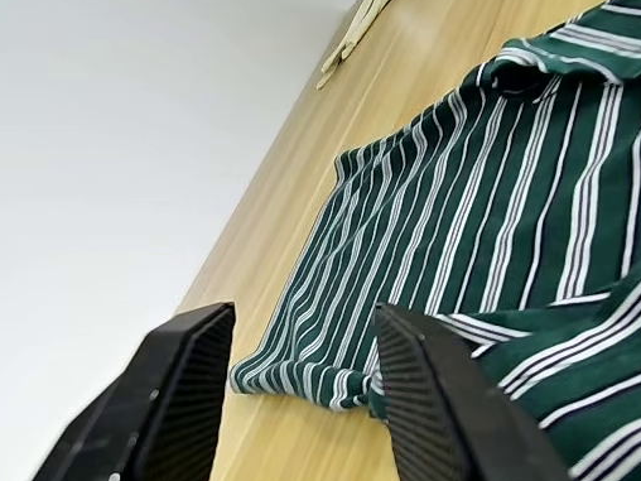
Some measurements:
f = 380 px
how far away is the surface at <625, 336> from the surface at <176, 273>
692mm
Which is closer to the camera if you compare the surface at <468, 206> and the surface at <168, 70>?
the surface at <468, 206>
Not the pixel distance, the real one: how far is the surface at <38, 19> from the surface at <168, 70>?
219mm
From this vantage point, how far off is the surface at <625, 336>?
127mm
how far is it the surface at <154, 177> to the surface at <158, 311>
253mm
